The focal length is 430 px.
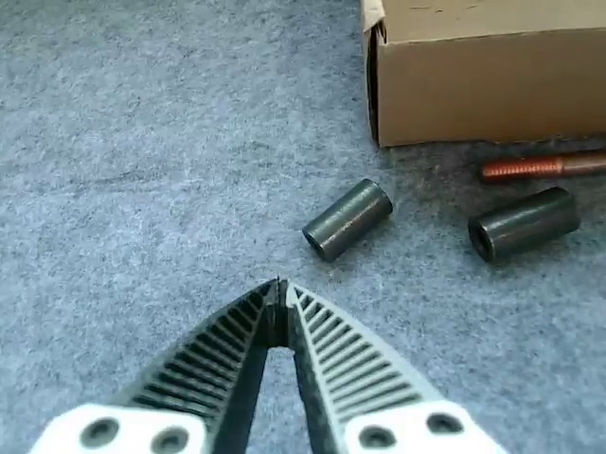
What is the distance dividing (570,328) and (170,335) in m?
0.147

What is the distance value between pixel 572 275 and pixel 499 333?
0.114 ft

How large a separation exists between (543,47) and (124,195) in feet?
0.591

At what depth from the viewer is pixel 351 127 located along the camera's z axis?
0.199m

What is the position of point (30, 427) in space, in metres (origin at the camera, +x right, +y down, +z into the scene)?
(-0.106, 0.079, 0.166)

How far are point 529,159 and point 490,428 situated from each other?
10.1 centimetres

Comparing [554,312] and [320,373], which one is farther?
[554,312]

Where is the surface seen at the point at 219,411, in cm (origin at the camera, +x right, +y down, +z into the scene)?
(-1.5, 3.4, 7.9)

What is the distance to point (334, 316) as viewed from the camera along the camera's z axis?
4.12 inches

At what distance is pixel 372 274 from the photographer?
0.552 feet

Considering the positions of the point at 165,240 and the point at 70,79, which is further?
the point at 70,79

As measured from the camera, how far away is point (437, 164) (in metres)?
0.183

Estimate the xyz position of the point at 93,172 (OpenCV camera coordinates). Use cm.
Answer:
(-10.5, -2.7, 21.5)

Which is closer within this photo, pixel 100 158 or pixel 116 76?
pixel 100 158

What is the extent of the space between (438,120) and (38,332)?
188mm

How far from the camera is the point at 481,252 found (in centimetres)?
16.3

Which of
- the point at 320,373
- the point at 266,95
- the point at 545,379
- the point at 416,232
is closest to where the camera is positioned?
the point at 320,373

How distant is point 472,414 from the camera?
143 millimetres

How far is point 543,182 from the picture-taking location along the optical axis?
0.171 metres

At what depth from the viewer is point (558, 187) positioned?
15.7cm

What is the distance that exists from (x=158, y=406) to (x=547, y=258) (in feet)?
0.471

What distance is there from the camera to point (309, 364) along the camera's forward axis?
0.091 m

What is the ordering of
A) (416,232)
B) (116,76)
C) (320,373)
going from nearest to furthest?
(320,373), (416,232), (116,76)
